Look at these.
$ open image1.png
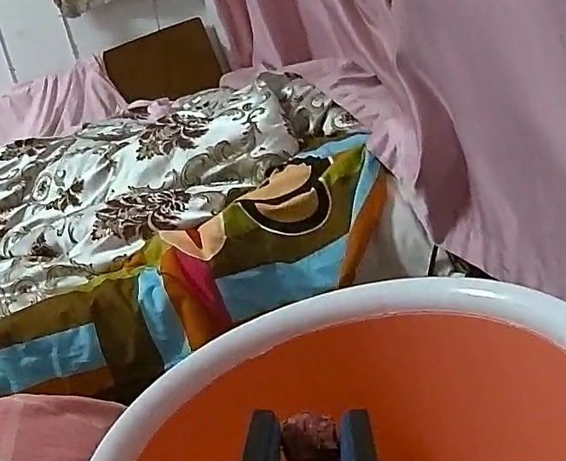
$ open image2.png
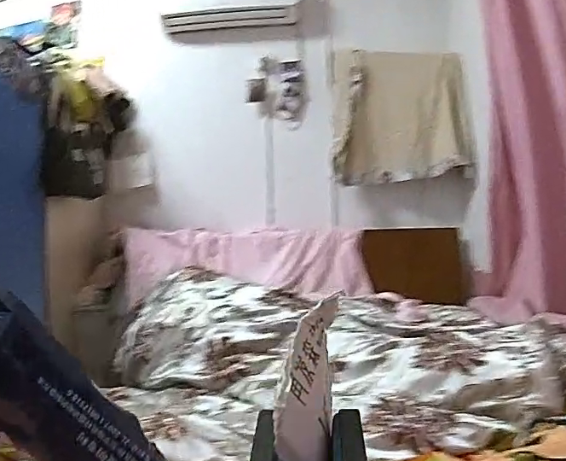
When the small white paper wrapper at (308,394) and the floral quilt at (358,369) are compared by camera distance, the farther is the floral quilt.
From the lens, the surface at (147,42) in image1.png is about 249.9 cm away.
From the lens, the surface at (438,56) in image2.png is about 274.0 cm away.
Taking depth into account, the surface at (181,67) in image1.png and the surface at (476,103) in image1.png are 226.9 cm apart.
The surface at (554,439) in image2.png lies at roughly 67.7 cm from the camera.
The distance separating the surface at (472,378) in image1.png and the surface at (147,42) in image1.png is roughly 257.4 cm.
